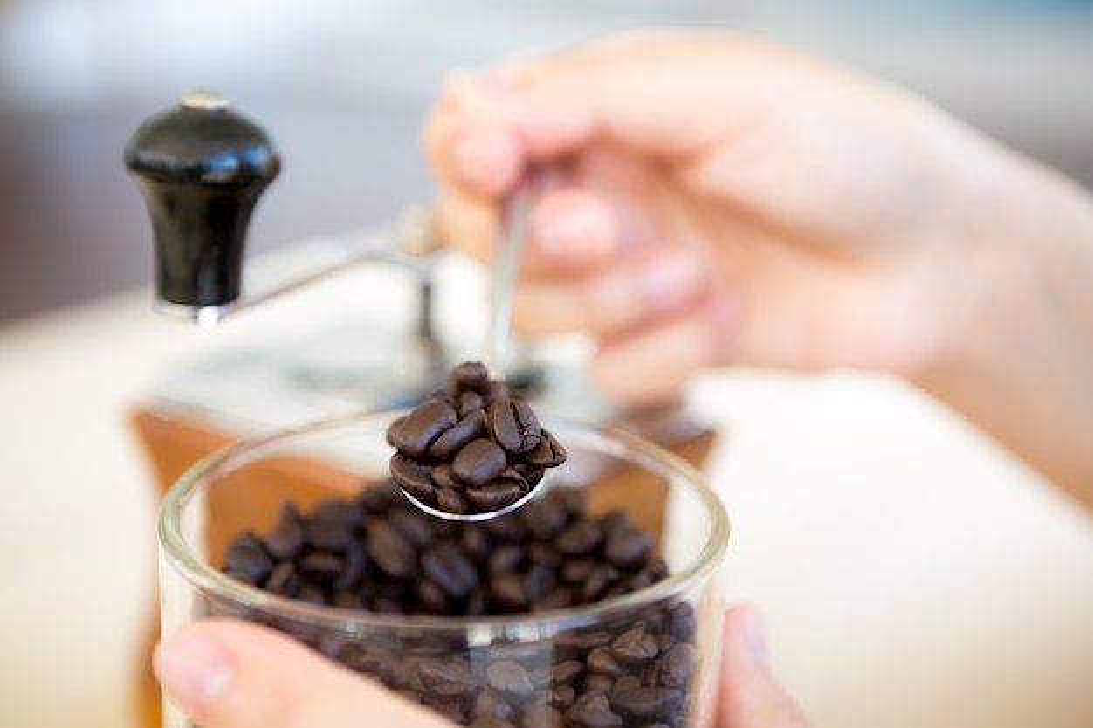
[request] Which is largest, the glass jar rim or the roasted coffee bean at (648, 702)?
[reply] glass jar rim
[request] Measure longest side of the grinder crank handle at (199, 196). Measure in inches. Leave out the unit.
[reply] 1.6
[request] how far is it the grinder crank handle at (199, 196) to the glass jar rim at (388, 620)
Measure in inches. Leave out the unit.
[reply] 3.9
